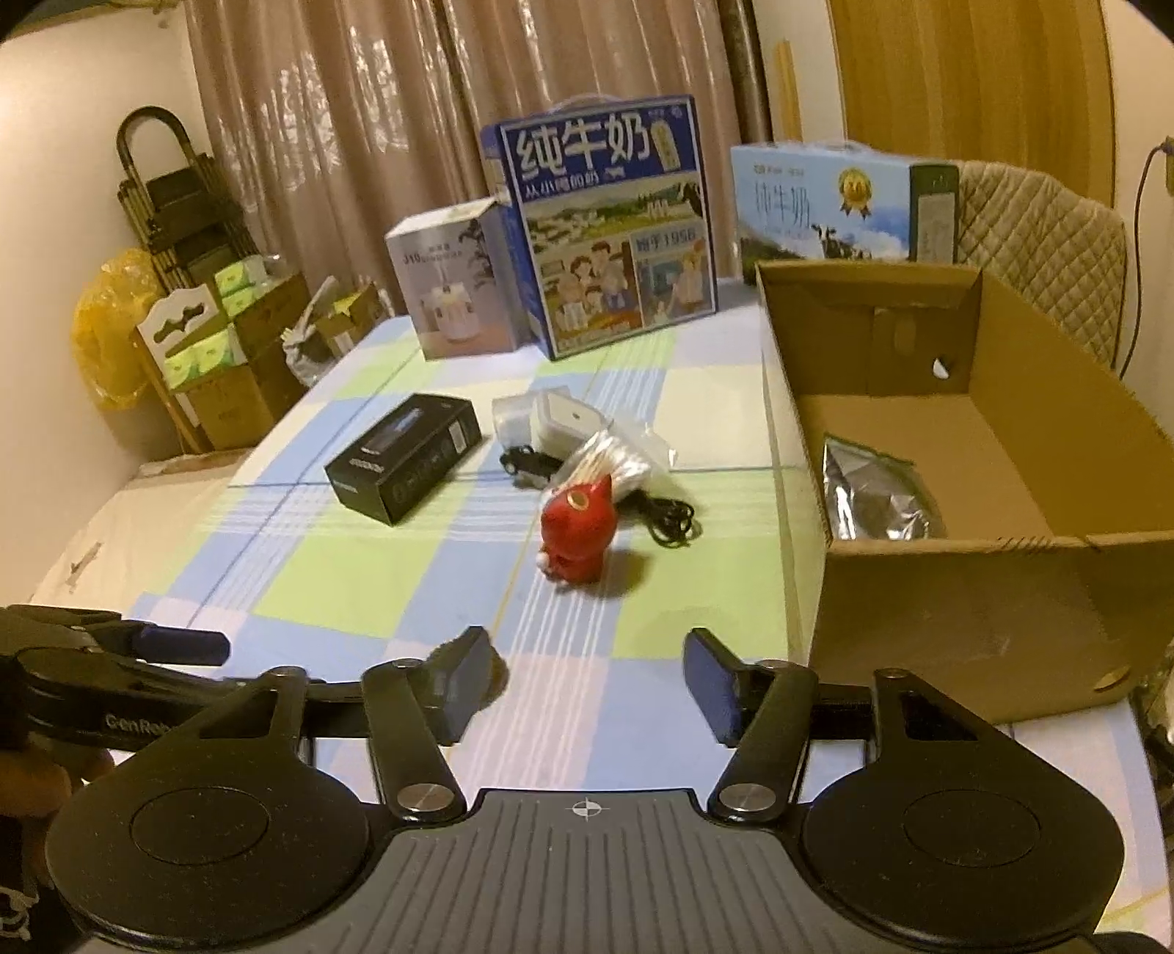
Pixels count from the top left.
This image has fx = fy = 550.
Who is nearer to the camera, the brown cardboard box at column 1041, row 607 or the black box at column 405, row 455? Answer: Should be the brown cardboard box.
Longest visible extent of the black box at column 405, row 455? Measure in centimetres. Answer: Roughly 14.1 centimetres.
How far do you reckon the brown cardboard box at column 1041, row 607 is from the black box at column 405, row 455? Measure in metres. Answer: Just about 0.428 metres.
